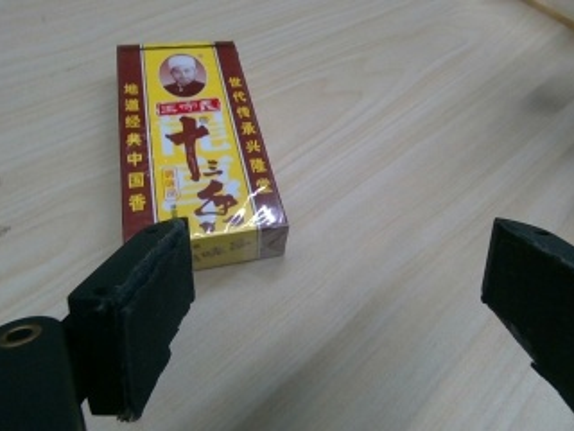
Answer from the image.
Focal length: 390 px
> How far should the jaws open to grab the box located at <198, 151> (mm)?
I'd put it at 58 mm.
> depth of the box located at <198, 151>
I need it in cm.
Estimated at 16.0 cm.
